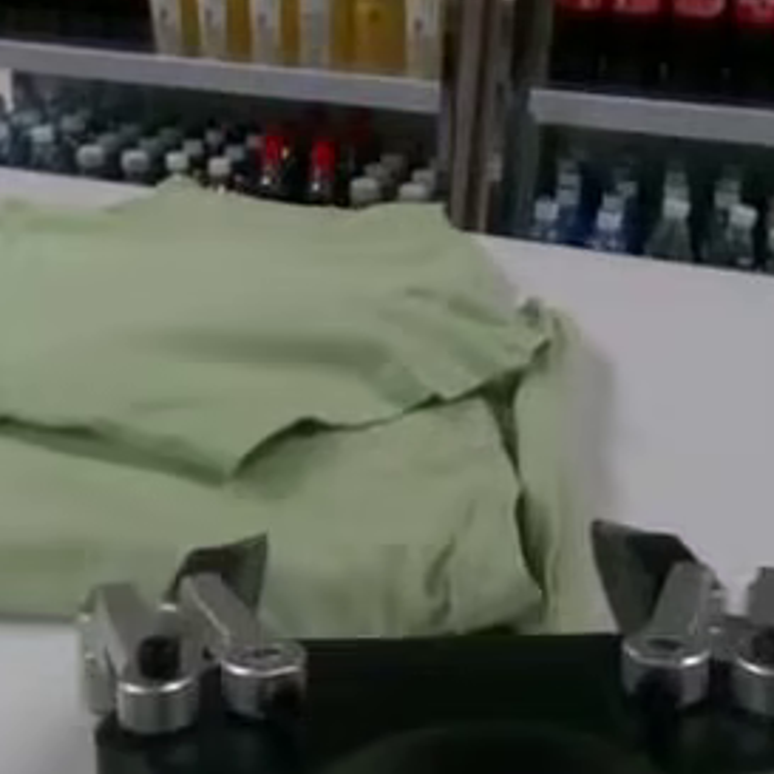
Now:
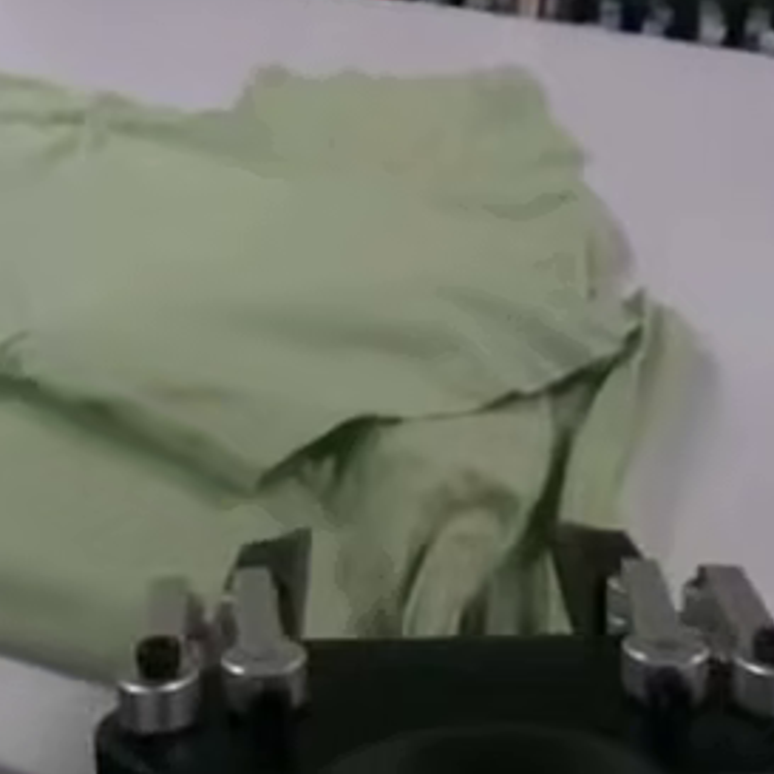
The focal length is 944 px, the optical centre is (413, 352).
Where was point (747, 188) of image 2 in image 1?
[614, 481]
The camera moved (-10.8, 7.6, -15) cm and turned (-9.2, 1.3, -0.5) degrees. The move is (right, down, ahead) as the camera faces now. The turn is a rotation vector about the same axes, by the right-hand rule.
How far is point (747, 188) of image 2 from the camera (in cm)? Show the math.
Match in image 1: (614, 481)
Lens distortion: small
Without the rotation = (614, 481) rotated by (9.2, -1.3, 0.5) degrees = (590, 330)
Disparity in x = 590 - 747 = -157 px
Pixels from centre = 590 - 413 = 177 px
Depth = (focal length * move right - pixels from centre * move ahead) / disparity = (944 * (-10.8) - 177 * (-15)) / (-157) = (-10195.2 - (-2655)) / (-157) = -7540.2 / (-157) = 48.0 cm
